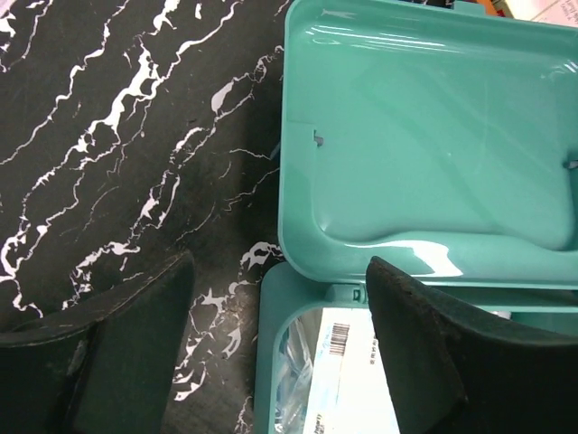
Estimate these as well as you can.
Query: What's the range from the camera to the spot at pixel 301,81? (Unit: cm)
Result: approx. 20.1 cm
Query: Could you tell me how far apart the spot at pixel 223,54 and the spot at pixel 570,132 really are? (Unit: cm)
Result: approx. 24.7 cm
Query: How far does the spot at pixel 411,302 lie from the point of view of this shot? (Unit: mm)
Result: approx. 96 mm
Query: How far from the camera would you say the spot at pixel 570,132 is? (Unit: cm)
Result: approx. 22.7 cm
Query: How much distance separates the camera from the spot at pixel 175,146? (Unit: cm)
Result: approx. 27.1 cm
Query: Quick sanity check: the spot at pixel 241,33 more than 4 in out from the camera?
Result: yes
